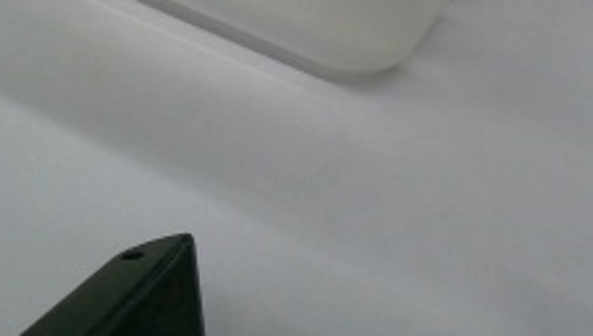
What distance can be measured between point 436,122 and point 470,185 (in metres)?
0.027

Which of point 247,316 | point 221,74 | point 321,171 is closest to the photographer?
point 247,316

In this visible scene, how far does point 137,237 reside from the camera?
0.459 ft

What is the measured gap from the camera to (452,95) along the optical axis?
189 mm

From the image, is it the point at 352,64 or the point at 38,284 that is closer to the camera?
the point at 38,284

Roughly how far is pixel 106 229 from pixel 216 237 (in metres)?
0.025

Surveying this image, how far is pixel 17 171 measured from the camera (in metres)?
0.151

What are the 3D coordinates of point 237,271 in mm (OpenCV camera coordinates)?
(-13, 24, 136)

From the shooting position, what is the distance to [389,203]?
154mm

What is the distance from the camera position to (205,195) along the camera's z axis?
150 millimetres

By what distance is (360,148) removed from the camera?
0.550 feet

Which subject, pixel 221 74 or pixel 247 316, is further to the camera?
pixel 221 74

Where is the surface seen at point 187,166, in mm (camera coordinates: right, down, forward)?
(-28, 0, 157)

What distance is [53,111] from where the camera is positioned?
0.166m

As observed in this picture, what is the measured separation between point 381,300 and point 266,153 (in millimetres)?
54

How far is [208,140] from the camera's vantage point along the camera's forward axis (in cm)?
16.4

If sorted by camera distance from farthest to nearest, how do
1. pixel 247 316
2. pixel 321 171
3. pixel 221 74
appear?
pixel 221 74
pixel 321 171
pixel 247 316

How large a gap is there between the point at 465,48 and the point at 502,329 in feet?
0.379

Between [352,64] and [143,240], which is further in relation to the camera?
[352,64]

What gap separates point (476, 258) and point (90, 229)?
0.094m

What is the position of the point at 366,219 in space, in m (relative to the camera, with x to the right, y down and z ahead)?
(0.019, 0.014, 0.150)

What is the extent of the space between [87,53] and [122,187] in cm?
5.4

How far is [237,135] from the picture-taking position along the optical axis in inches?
6.56
